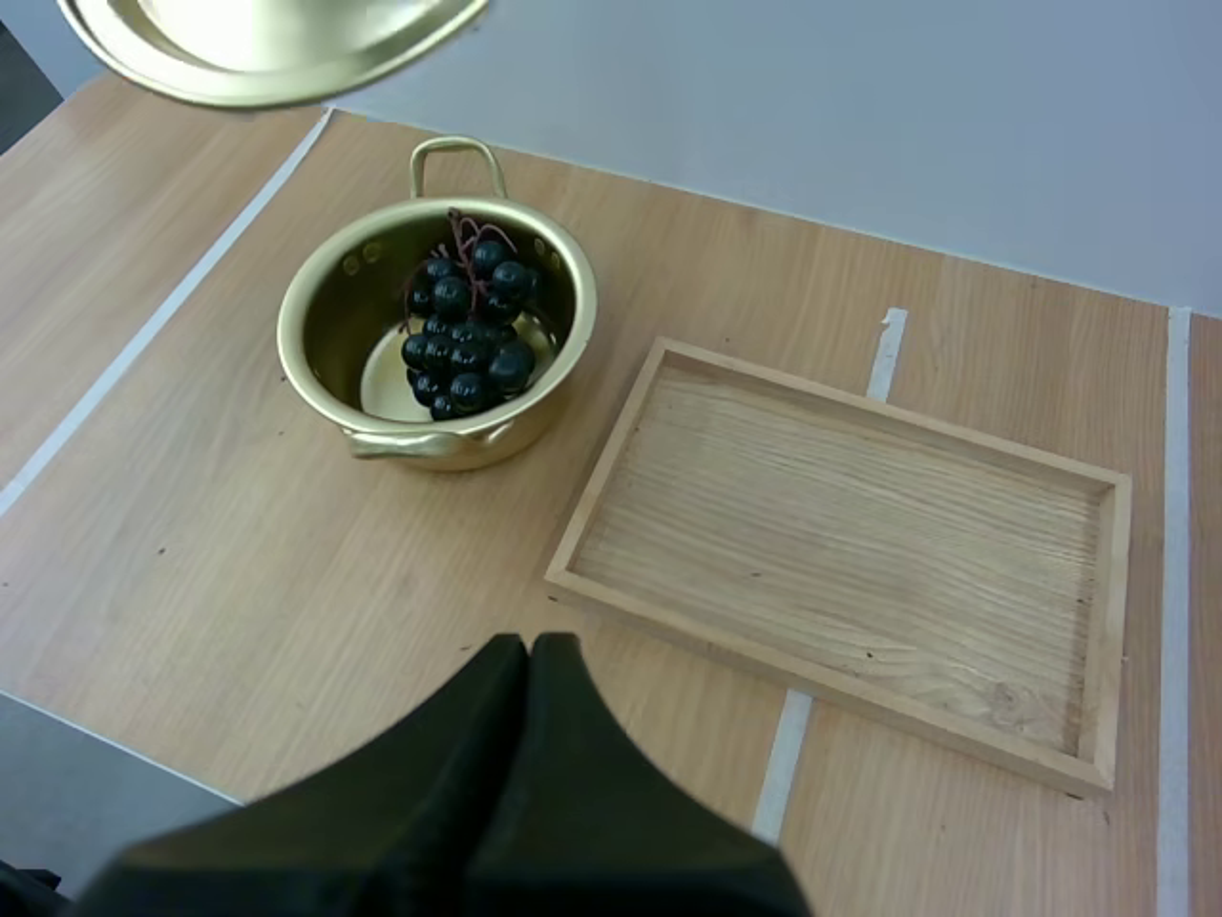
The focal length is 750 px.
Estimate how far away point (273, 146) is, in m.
0.559
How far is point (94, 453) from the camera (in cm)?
42.9
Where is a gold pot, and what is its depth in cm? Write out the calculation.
Pixel: (340, 314)
Edge pixels: (348, 227), (545, 425)
Apparent span = sqrt((545 - 348)^2 + (425 - 227)^2) = 279 px
Real span: about 15.8 cm
Distance from the camera = focal length * real span / apparent span = 750 * 15.8 / 279 = 42.5 cm
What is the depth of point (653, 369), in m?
0.418
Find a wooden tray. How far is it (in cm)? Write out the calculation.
Pixel: (923, 572)
Edge pixels: (606, 448), (1121, 642)
Apparent span = sqrt((1121 - 606)^2 + (642 - 448)^2) = 550 px
Real span: about 25.9 cm
Distance from the camera = focal length * real span / apparent span = 750 * 25.9 / 550 = 35.3 cm
